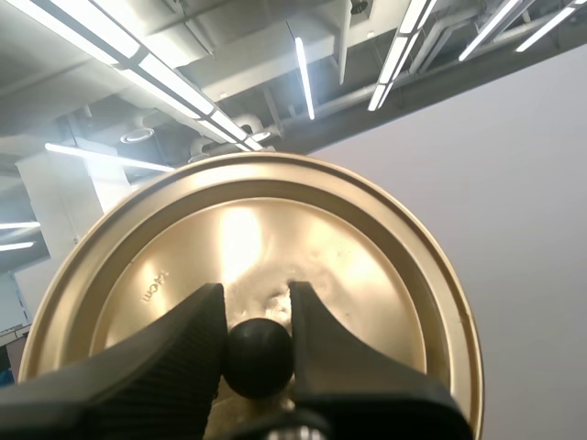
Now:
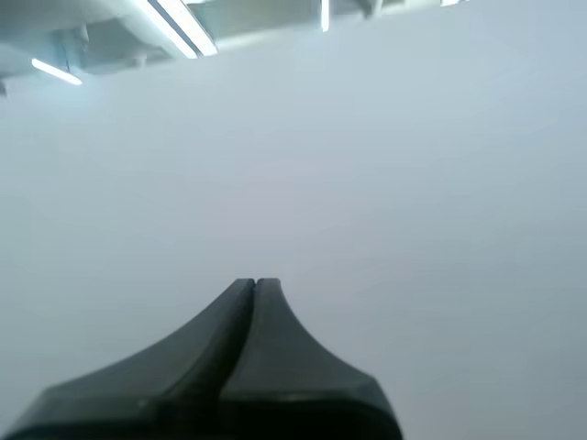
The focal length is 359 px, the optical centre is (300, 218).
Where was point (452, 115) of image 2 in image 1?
[422, 198]
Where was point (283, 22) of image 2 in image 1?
[263, 62]
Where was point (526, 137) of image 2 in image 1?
[476, 204]
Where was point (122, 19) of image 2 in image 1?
[119, 93]
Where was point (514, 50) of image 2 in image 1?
[455, 150]
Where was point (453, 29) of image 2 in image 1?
[412, 143]
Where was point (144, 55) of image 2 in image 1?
[141, 116]
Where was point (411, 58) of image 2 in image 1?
[387, 166]
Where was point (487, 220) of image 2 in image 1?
[461, 264]
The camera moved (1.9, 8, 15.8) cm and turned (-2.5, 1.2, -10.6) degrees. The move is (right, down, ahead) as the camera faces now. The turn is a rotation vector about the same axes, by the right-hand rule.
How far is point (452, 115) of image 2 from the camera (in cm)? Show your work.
Match in image 1: (422, 198)
Lens distortion: small
With the camera's turn undone = (422, 198) rotated by (2.5, -1.2, 10.6) degrees = (417, 205)
Disparity in y = 205 - 115 = 90 px
Pixels from centre = 205 - 218 = -13 px
Depth = (focal length × move down - pixels from centre × move ahead) / disparity = (359 × 8 - (-13) × 15.8) / 90 = (2872 - (-205.4)) / 90 = 3077.4 / 90 = 34.2 cm
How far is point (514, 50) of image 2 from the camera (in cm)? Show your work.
Match in image 1: (455, 150)
Lens distortion: small
With the camera's turn undone = (455, 150) rotated by (2.5, -1.2, 10.6) degrees = (459, 163)
Disparity in y = 163 - 50 = 113 px
Pixels from centre = 163 - 218 = -55 px
Depth = (focal length × move down - pixels from centre × move ahead) / disparity = (359 × 8 - (-55) × 15.8) / 113 = (2872 - (-869)) / 113 = 3741 / 113 = 33.1 cm
